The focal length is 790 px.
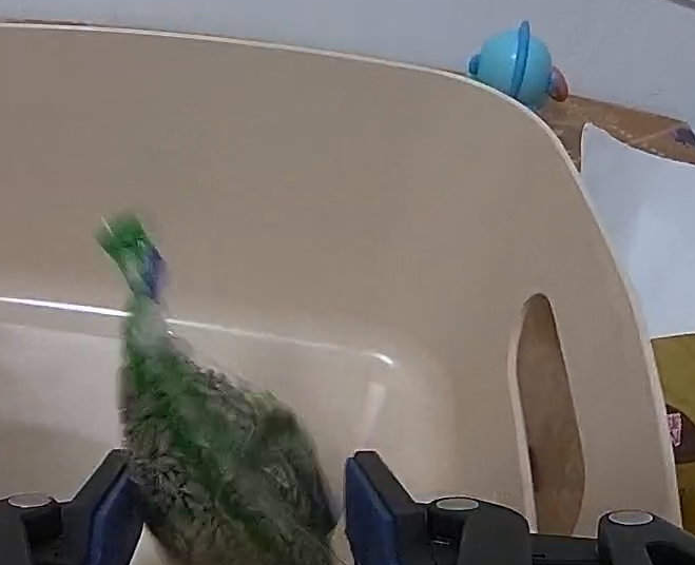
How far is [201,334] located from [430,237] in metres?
0.095

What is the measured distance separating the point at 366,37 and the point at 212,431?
43.8 centimetres

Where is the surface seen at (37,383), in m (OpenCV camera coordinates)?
(-0.112, 0.037, 0.268)

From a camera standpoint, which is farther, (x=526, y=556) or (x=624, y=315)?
(x=624, y=315)

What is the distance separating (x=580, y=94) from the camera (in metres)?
0.530

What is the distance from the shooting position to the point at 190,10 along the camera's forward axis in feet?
1.666

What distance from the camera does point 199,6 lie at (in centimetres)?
50.6

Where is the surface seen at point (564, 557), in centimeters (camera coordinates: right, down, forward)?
(2.7, 3.3, 9.0)

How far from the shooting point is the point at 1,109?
0.812 ft

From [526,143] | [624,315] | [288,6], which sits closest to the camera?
[624,315]

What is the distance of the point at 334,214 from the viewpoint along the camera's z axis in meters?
0.272

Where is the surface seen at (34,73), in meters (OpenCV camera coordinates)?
(-0.103, -0.070, 0.240)

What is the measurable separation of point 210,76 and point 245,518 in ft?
0.533

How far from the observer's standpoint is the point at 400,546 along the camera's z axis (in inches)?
3.84

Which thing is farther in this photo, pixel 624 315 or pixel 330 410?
pixel 330 410

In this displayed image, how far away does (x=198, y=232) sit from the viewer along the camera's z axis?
278 millimetres

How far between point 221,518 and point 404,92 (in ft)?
0.533

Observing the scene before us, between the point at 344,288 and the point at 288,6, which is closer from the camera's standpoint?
the point at 344,288

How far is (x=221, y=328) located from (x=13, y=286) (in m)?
0.086

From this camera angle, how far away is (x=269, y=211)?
273mm

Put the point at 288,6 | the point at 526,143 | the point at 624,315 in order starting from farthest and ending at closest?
the point at 288,6 → the point at 526,143 → the point at 624,315

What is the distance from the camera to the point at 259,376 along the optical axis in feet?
0.939

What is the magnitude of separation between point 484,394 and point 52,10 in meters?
0.432
